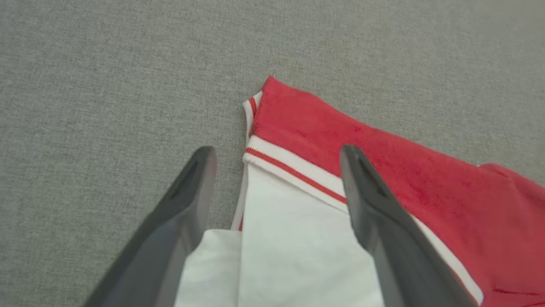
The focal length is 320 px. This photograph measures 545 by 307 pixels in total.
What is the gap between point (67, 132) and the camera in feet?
0.552

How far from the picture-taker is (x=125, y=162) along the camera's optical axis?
171 millimetres

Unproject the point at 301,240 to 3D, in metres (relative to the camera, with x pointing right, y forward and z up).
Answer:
(0.015, 0.169, -0.045)

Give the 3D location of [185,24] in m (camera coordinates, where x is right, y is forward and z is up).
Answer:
(-0.061, 0.213, 0.090)

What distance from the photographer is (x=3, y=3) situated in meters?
0.186

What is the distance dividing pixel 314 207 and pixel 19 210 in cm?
15.1

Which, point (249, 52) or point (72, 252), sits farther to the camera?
point (249, 52)

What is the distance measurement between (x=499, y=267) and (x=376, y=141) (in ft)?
0.361

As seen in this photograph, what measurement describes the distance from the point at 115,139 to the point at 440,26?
0.955ft

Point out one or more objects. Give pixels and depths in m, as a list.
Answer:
- white sleeve [293,249]: 0.167 m

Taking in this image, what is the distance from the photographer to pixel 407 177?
7.82 inches

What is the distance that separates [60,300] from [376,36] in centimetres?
27.3

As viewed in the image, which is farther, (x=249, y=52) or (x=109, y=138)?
(x=249, y=52)

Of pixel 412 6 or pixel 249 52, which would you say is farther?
pixel 412 6

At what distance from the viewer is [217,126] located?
192 millimetres

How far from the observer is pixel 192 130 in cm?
18.7

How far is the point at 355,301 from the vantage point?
0.162 m

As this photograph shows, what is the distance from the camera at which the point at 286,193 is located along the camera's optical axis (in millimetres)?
178
